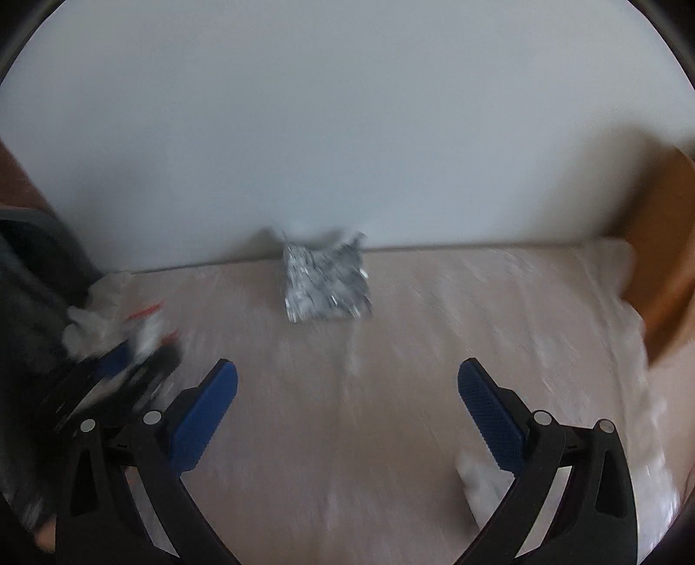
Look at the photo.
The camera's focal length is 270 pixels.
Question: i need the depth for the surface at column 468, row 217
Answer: Approximately 22.4 centimeters

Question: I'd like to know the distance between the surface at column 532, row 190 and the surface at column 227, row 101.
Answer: Approximately 25.9 centimeters

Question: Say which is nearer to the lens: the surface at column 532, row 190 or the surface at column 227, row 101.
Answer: The surface at column 227, row 101

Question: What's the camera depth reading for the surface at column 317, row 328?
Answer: Approximately 22.0 centimeters

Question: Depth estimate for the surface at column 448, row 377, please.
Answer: Approximately 18.7 centimeters

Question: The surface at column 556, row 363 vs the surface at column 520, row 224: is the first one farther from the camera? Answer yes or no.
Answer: No

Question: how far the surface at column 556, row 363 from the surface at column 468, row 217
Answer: Approximately 15.8 centimeters

